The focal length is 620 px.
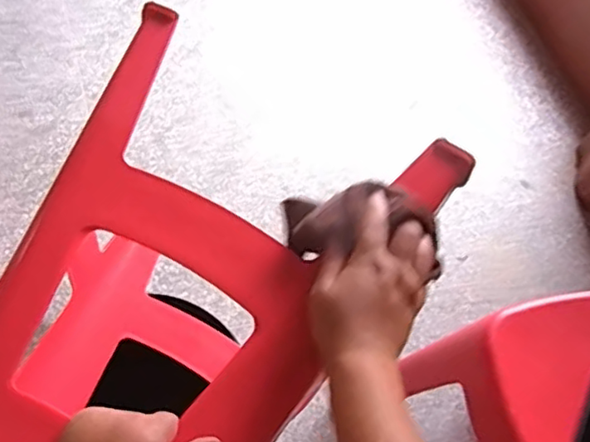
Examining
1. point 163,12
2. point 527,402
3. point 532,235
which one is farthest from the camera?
point 532,235

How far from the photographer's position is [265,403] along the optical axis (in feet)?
1.724

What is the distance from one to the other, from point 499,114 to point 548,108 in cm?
13.2

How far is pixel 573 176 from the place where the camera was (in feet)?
5.323

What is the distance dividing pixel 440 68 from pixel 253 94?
49.3 centimetres

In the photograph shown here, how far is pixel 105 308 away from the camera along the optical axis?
32.24 inches

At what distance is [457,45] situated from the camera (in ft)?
5.887

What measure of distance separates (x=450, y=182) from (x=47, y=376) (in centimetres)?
51.4

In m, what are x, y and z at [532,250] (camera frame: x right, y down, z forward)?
(0.505, 0.078, 1.480)

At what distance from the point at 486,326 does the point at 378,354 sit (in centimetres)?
39.2

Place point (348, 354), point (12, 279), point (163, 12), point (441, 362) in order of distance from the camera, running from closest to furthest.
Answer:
point (348, 354)
point (12, 279)
point (163, 12)
point (441, 362)

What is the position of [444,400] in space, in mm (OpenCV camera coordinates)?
(289, 361, 1255)

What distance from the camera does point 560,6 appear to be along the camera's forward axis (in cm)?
192.9

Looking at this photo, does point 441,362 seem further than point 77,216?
Yes

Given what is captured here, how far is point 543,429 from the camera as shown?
2.500ft

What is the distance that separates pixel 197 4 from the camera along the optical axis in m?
1.708

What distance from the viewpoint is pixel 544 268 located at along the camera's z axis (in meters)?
1.463

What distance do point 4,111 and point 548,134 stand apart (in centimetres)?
130.7

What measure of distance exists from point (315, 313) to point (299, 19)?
1365 millimetres

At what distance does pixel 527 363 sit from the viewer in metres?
0.798

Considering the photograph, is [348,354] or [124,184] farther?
[124,184]

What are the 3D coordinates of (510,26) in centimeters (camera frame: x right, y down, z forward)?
(54.6, -49.3, 187.1)

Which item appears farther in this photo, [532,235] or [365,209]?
[532,235]
